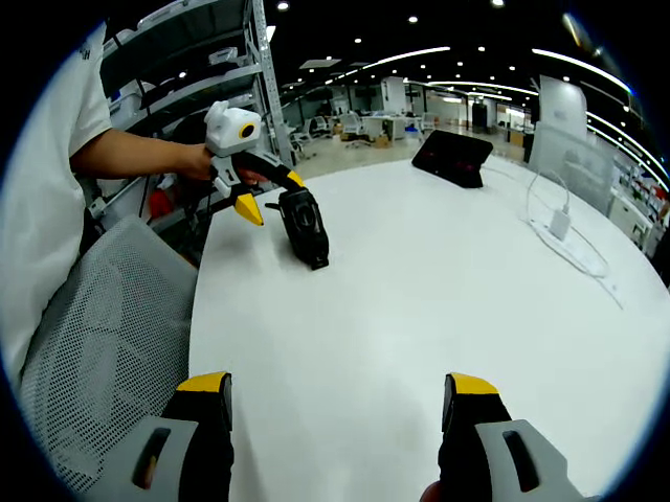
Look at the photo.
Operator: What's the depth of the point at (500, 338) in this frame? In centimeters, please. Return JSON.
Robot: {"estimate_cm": 15.8}
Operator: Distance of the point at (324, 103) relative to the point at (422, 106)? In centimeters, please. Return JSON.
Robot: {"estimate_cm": 257.9}
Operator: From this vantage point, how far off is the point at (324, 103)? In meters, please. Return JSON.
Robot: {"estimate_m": 4.675}
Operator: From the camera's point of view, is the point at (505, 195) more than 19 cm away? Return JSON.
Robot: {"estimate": true}
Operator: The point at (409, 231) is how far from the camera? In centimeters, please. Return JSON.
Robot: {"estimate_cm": 31.0}
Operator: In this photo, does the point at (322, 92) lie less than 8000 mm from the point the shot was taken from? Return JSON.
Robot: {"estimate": true}
